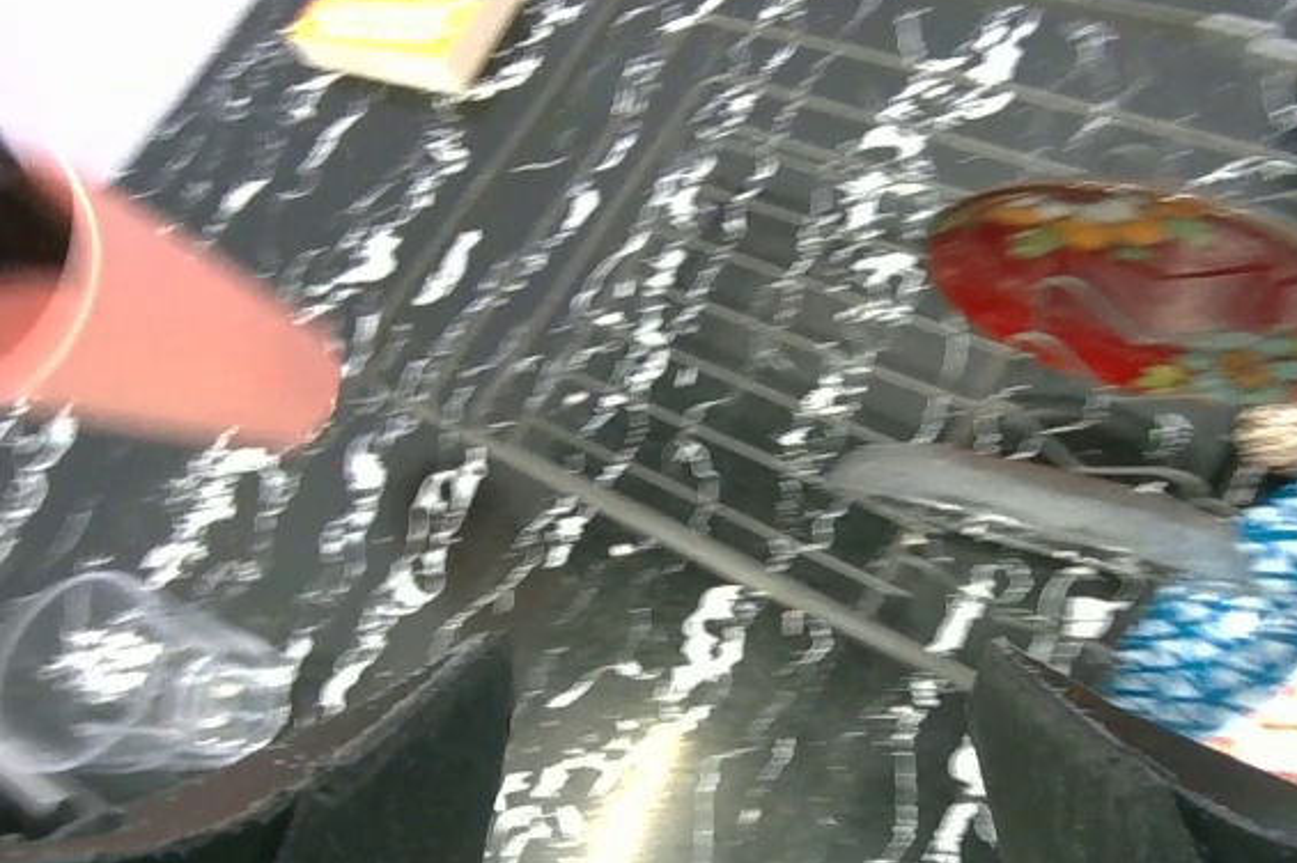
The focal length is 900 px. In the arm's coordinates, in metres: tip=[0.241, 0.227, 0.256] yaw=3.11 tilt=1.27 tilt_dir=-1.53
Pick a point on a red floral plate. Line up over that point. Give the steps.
Red floral plate: at (1151, 288)
Spot straight below the gripper: (884, 811)
Gap right in the picture ≈ 0.113 m
Gap up in the picture ≈ 0.159 m
Picture right, in the arm's axes = (cos(yaw), sin(yaw)) = (cos(3.11), sin(3.11)) = (-1.000, 0.032)
Picture up, in the arm's axes = (-sin(yaw), cos(yaw)) = (-0.032, -1.000)
Move = gap right * picture right + gap up * picture up = 0.113 * (-1.000, 0.032) + 0.159 * (-0.032, -1.000) = (-0.118, -0.155) m
Goal = tip + move = (0.241, 0.227) + (-0.118, -0.155) = (0.123, 0.072) m
Length of the move = sqrt((-0.118)^2 + (-0.155)^2) = 0.195 m
Already lined up (within 0.02 m)? 0.195 >= 0.02, so no
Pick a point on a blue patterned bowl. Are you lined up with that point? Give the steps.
Blue patterned bowl: at (1284, 616)
Spot straight below the gripper: (884, 811)
Gap right in the picture ≈ 0.150 m
Gap up in the picture ≈ 0.057 m
Picture right, in the arm's axes = (cos(yaw), sin(yaw)) = (cos(3.11), sin(3.11)) = (-1.000, 0.032)
Picture up, in the arm's axes = (-sin(yaw), cos(yaw)) = (-0.032, -1.000)
Move = gap right * picture right + gap up * picture up = 0.150 * (-1.000, 0.032) + 0.057 * (-0.032, -1.000) = (-0.152, -0.052) m
Goal = tip + move = (0.241, 0.227) + (-0.152, -0.052) = (0.089, 0.175) m
Length of the move = sqrt((-0.152)^2 + (-0.052)^2) = 0.161 m
Lined up (within 0.02 m)? 0.161 >= 0.02, so no
